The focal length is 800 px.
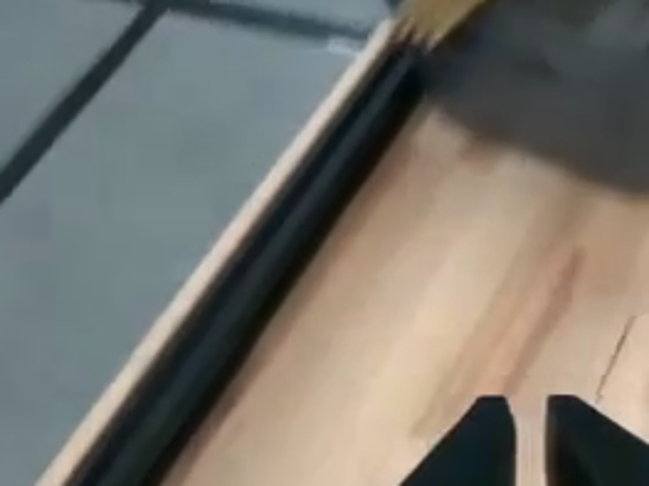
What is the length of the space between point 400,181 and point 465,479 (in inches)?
10.27

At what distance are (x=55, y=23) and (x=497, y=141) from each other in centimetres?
190.8

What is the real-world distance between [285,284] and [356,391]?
0.180 feet

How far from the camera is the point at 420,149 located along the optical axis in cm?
33.8

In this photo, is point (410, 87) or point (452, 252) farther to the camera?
point (410, 87)

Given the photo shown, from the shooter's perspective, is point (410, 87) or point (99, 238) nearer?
point (410, 87)

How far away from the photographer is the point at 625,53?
23.6cm

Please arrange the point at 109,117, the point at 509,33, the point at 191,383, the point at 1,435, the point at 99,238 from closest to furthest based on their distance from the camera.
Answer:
the point at 509,33, the point at 191,383, the point at 1,435, the point at 99,238, the point at 109,117

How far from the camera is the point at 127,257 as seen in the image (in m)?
1.523

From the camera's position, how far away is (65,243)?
5.236 ft

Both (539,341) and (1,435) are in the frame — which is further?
(1,435)

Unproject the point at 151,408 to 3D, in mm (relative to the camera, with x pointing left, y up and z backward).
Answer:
(58, -57, -284)

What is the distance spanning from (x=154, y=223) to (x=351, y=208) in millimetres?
1261

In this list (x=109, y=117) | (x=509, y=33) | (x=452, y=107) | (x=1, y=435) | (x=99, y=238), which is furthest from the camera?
(x=109, y=117)

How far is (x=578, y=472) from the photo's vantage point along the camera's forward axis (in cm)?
8.0

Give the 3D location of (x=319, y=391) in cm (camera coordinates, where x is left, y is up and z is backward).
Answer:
(0.1, -5.3, -28.7)

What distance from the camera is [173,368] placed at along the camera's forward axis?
29.0cm

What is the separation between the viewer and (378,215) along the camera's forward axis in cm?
32.5

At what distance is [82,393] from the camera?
1.382m

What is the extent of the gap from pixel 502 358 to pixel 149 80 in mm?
1634

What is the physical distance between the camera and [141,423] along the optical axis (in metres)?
0.282

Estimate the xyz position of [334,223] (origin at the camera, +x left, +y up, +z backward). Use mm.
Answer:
(-5, 8, -329)

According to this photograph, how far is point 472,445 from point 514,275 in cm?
21.0
